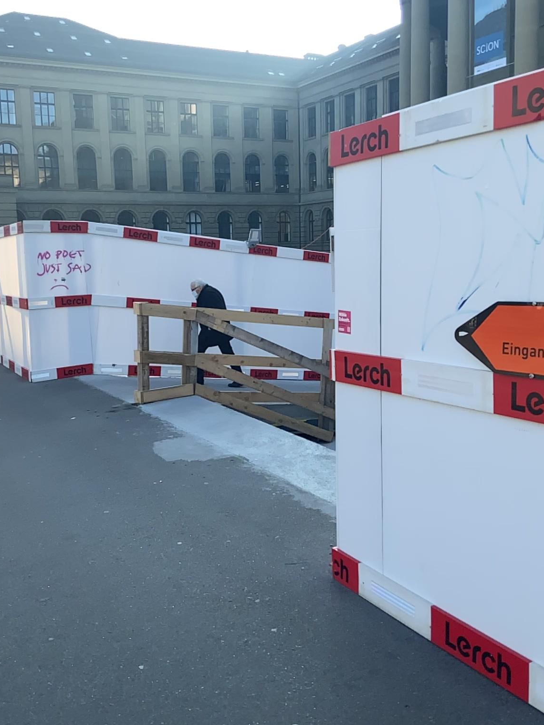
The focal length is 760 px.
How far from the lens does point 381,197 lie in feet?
10.2

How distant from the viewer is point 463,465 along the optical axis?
2.84m

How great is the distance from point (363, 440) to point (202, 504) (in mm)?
1736

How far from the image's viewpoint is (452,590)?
2.95 m

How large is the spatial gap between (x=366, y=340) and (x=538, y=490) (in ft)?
3.38

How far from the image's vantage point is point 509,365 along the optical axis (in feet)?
8.29

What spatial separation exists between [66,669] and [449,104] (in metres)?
2.56

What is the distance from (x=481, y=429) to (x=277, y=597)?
1.33 metres

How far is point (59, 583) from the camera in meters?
3.67

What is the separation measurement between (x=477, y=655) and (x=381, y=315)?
136cm

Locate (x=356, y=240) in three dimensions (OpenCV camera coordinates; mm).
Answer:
(368, -536, 3302)

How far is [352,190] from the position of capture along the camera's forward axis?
327 cm

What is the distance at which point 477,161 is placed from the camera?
8.63ft

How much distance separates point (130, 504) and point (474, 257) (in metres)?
2.92

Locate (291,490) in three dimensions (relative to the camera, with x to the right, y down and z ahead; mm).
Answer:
(130, 836, 4988)

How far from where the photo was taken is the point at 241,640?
310 cm

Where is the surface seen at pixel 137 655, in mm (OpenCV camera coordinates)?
(-527, 1149, 3020)

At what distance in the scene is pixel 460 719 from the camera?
2.54 m

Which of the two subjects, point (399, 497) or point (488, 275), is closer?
point (488, 275)
